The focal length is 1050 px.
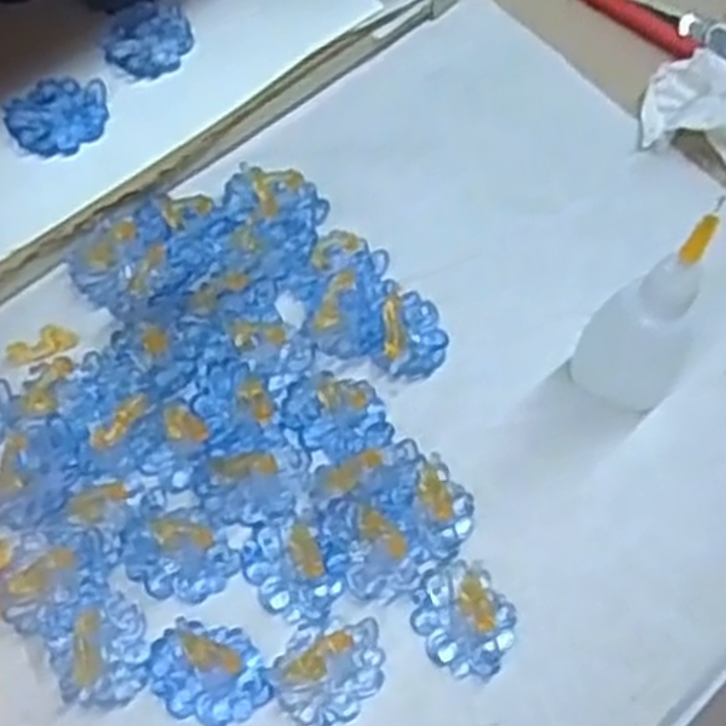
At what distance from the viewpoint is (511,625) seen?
1.075 feet

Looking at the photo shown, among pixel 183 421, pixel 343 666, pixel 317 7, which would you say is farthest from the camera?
pixel 317 7

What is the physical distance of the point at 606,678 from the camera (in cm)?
32.1

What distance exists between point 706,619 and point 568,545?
50 mm

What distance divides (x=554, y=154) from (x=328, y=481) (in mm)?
181

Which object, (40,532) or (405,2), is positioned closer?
(40,532)

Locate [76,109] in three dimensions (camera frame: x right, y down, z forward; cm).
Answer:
(-10.5, -9.0, 39.9)

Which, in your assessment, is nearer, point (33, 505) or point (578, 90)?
point (33, 505)

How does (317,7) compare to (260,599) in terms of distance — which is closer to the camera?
(260,599)

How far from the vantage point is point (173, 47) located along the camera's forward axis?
421mm

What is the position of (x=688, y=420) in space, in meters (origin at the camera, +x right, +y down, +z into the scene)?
(0.116, 0.022, 0.381)

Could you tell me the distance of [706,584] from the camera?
1.120ft

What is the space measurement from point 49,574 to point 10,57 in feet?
0.662

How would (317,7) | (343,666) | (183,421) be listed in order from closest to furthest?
(343,666) < (183,421) < (317,7)

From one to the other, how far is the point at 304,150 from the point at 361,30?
5.3 centimetres

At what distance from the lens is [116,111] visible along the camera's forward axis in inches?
15.93

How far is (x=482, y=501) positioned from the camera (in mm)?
351

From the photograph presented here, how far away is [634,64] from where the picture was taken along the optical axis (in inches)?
18.34

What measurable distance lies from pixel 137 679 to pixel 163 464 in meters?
0.074

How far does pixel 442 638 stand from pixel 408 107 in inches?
8.93

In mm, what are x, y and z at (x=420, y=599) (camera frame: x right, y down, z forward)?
(18, 76, 331)

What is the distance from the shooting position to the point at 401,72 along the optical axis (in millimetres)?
457

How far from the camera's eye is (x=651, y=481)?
1.199 feet
